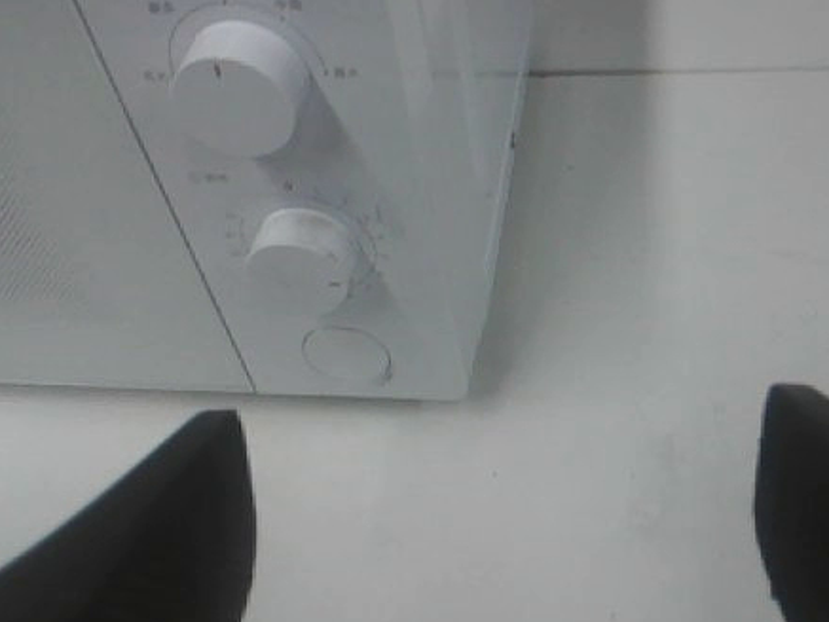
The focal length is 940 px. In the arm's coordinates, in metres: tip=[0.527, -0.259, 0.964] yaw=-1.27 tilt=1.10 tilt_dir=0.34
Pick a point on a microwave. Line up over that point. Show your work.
Microwave: pixel (203, 44)
Where the gripper would land: below the image
Error right in the image ~ -0.081 m
Error up in the image ~ 0.160 m
Image right, in the arm's axes = (cos(yaw), sin(yaw)) = (cos(-1.27), sin(-1.27)) = (0.296, -0.955)
Image up, in the arm's axes = (-sin(yaw), cos(yaw)) = (0.955, 0.296)
Move = error right * image right + error up * image up = -0.081 * (0.296, -0.955) + 0.160 * (0.955, 0.296) = (0.129, 0.125) m
New position = tip + move = (0.527, -0.259) + (0.129, 0.125) = (0.656, -0.134) m
Distance to move = sqrt(0.129**2 + 0.125**2) = 0.180 m
Lined up before moving (within 0.02 m)? 0.180 >= 0.02, so no
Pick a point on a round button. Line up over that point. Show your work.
Round button: pixel (241, 84)
Where the gripper would land: below the image
Error right in the image ~ -0.070 m
Error up in the image ~ 0.152 m
Image right, in the arm's axes = (cos(yaw), sin(yaw)) = (cos(-1.27), sin(-1.27)) = (0.296, -0.955)
Image up, in the arm's axes = (-sin(yaw), cos(yaw)) = (0.955, 0.296)
Move = error right * image right + error up * image up = -0.070 * (0.296, -0.955) + 0.152 * (0.955, 0.296) = (0.124, 0.112) m
New position = tip + move = (0.527, -0.259) + (0.124, 0.112) = (0.651, -0.147) m
Distance to move = sqrt(0.124**2 + 0.112**2) = 0.167 m
Lined up before moving (within 0.02 m)? 0.167 >= 0.02, so no
